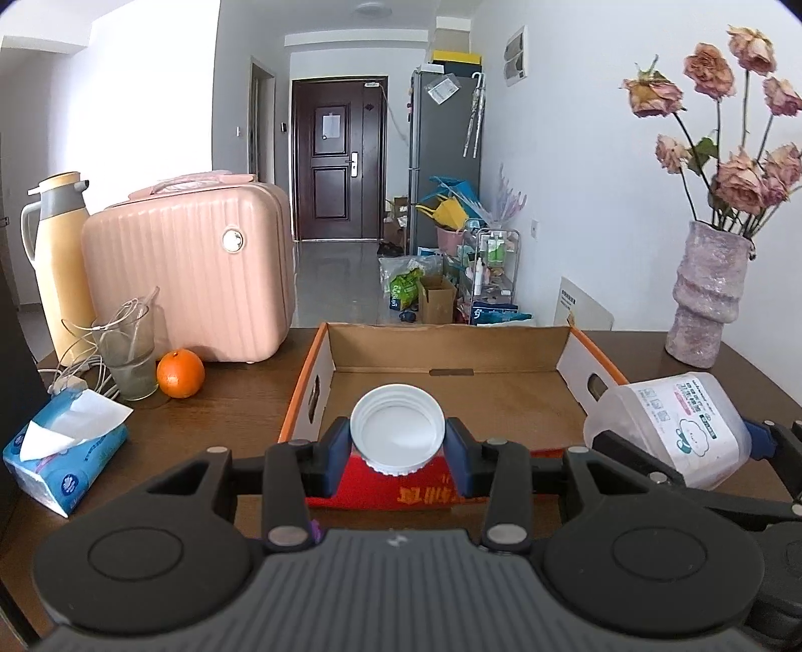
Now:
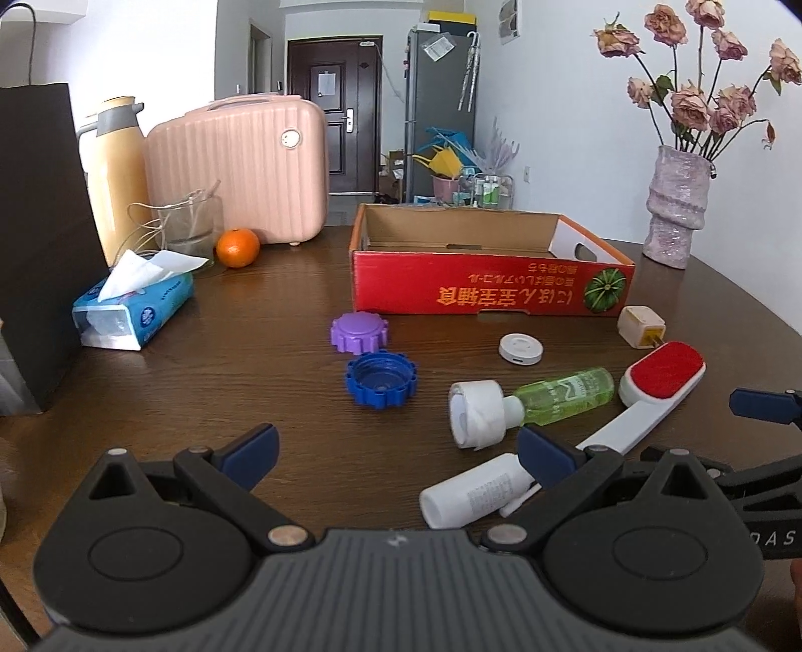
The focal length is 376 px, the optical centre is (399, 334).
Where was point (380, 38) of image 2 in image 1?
[385, 78]
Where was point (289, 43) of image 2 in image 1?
[294, 83]
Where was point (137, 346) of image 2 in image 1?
[63, 513]
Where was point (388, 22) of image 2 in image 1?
[393, 61]
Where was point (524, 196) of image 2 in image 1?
[531, 253]
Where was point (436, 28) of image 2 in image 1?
[440, 69]
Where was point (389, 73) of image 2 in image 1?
[394, 116]
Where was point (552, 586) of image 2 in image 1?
on the gripper
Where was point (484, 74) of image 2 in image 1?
[490, 118]
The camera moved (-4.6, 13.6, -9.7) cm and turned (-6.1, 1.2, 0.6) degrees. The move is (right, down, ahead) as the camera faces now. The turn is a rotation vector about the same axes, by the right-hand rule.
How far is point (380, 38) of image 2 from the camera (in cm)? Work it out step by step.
Match in image 1: (385, 78)
Lens distortion: too large to triangulate
Depth by eye ≈ 353.5 cm
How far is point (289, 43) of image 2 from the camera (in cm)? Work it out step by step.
Match in image 1: (294, 83)
Lens distortion: too large to triangulate
Depth by eye ≈ 348.2 cm
